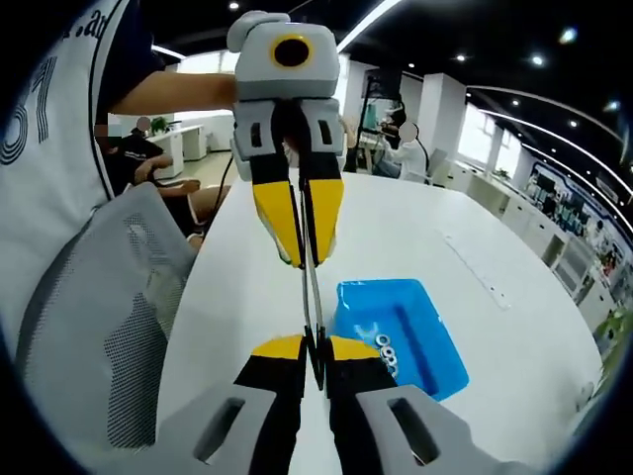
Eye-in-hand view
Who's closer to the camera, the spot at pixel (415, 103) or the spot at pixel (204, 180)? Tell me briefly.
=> The spot at pixel (204, 180), by the look of it.
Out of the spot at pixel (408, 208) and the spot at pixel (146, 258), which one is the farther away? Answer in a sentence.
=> The spot at pixel (408, 208) is further.
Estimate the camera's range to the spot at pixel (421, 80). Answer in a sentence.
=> I'd estimate 3.29 meters.
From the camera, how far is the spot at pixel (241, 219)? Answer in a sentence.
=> It's about 0.44 meters away.
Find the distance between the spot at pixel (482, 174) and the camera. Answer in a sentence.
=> It's about 2.36 meters away.
